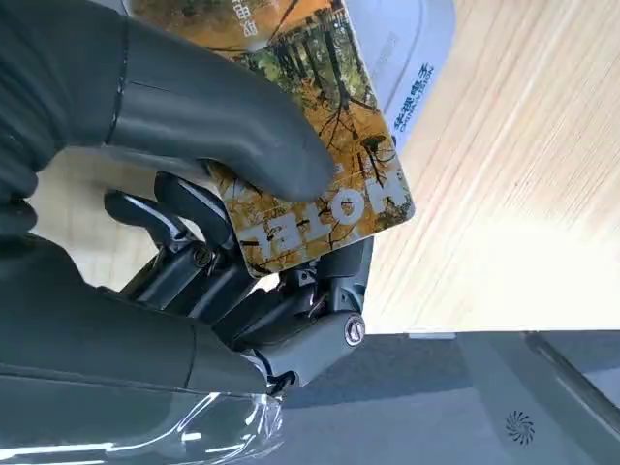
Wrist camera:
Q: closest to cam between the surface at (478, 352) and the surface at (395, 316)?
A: The surface at (395, 316)
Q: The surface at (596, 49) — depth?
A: Approximately 19.3 centimeters
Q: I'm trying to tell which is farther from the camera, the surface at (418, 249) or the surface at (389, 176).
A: The surface at (418, 249)
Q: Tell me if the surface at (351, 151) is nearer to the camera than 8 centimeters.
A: No
